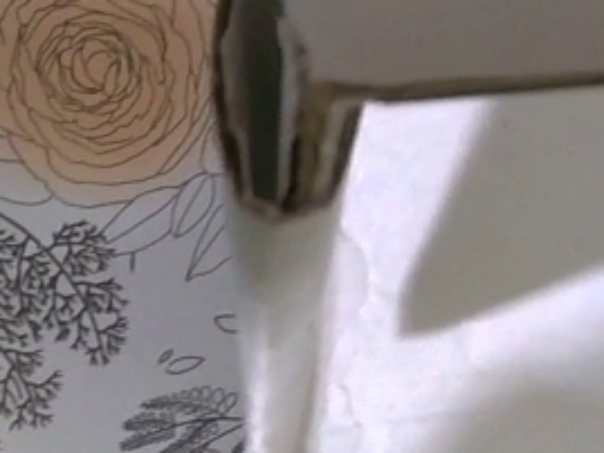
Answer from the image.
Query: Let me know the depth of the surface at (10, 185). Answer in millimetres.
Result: Roughly 131 mm from the viewpoint.
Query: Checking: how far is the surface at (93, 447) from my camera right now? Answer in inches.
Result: The depth is 5.5 in.
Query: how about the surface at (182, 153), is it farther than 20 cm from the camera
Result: no
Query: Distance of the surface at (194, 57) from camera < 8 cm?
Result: no
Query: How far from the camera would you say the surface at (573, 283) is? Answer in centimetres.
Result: The surface at (573, 283) sits about 9.3 cm away.
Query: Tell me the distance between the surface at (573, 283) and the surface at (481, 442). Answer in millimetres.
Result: About 22 mm, straight-line.
